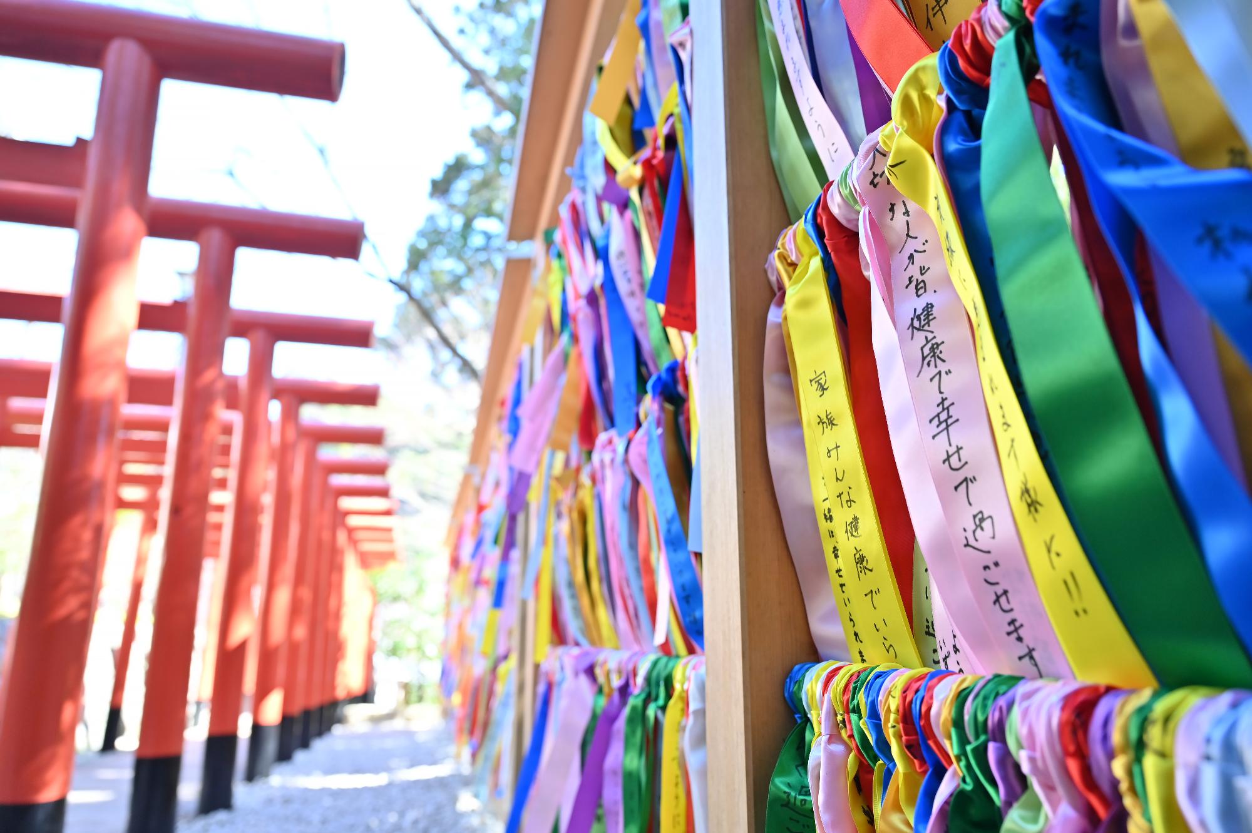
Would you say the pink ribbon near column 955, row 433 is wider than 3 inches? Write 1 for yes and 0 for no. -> 0
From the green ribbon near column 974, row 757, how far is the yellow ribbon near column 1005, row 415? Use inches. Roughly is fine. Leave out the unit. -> 7
